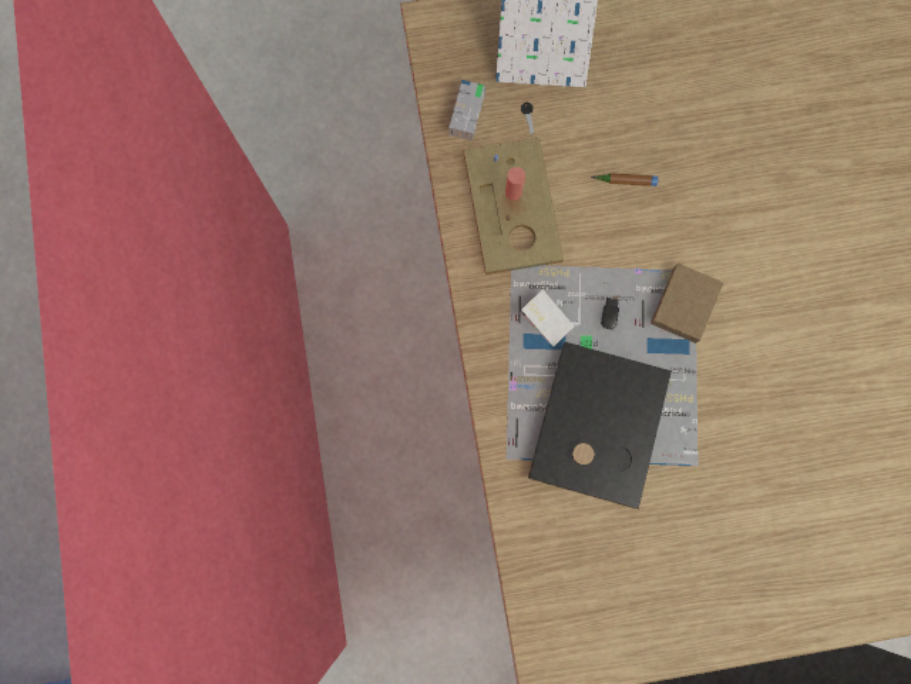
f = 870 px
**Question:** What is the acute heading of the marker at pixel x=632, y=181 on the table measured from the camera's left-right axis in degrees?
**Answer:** 4

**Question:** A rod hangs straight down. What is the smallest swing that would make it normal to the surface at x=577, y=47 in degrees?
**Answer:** 46

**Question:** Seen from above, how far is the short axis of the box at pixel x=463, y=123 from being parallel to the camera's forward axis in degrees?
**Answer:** 76

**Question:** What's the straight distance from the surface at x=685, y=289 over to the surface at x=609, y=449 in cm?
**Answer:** 24

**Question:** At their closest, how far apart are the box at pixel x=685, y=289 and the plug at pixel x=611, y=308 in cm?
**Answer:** 5

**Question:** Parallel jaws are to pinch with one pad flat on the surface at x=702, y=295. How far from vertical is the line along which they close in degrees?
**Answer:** 0

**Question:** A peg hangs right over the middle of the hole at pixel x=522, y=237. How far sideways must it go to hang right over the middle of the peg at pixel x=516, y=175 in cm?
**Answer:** 7

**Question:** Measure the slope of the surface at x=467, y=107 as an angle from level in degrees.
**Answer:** 0

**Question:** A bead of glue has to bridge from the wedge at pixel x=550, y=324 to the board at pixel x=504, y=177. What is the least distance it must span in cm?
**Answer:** 4

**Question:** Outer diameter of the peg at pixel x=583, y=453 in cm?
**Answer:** 3

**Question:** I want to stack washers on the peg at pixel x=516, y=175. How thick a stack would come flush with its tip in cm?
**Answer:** 6

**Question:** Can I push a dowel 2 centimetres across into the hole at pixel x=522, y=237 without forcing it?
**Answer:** Yes

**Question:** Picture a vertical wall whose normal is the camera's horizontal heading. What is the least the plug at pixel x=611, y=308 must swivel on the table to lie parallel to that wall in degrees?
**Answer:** 80

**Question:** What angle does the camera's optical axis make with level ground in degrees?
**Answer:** 80

